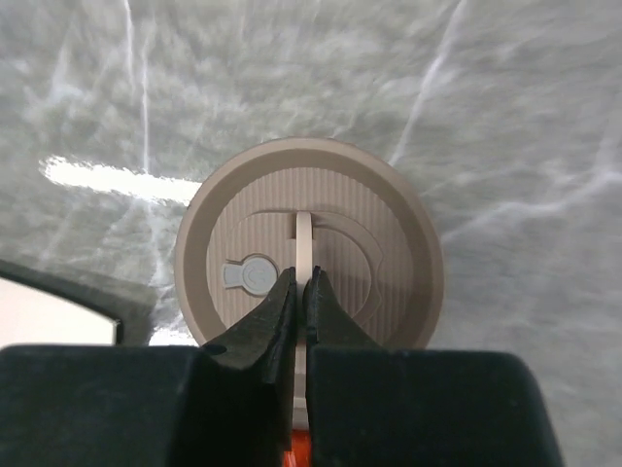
(1) Checking: how far is pixel (328, 217) from my camera right now? Answer in inches.
Solution: Approx. 6.1 in
(2) Depth reading at pixel (293, 319)? Answer in inches.
Solution: Approx. 3.7 in
(3) How far away does pixel (194, 48) sit from the point where this was shot? Answer in inches.
Solution: Approx. 8.5 in
(4) Which is at less depth: pixel (585, 139) or pixel (320, 162)?
Solution: Pixel (320, 162)
